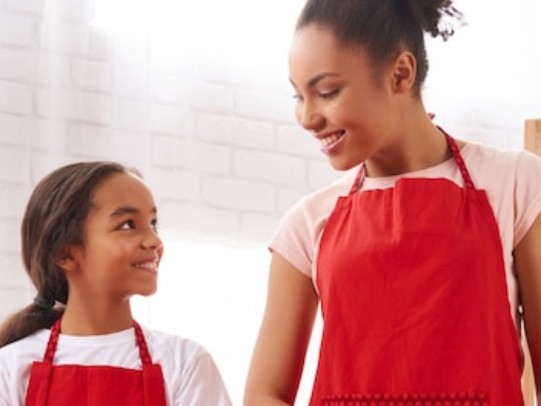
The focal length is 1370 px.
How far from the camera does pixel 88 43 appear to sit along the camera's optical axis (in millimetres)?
3533

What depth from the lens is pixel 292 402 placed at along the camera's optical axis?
2.00 meters

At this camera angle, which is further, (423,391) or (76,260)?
(76,260)

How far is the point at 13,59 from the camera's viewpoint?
343 centimetres

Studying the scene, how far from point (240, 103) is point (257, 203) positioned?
0.29 m

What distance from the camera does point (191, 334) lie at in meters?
3.62

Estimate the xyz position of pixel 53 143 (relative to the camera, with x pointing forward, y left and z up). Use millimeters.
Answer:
(3424, 540, 147)

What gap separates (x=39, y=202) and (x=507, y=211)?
39.0 inches

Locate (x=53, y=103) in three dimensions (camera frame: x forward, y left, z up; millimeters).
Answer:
(3443, 542, 247)

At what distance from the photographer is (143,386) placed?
229cm

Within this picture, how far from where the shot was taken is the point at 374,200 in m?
1.98

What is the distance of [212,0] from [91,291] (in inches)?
62.6

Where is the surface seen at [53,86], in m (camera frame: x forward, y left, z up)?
(3.44, 0.54, 0.29)

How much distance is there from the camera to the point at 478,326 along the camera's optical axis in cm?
186

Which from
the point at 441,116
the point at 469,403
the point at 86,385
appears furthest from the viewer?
the point at 441,116

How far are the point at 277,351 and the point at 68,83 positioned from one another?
1.66 metres

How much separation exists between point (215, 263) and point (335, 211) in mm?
1735

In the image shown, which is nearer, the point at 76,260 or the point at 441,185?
the point at 441,185

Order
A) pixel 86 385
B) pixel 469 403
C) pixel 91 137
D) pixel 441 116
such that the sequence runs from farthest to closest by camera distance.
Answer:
pixel 441 116 > pixel 91 137 > pixel 86 385 > pixel 469 403

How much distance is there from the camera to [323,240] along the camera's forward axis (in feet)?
6.57

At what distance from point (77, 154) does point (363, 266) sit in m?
1.66

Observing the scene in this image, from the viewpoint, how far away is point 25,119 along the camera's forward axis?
3429mm

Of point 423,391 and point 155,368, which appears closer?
point 423,391
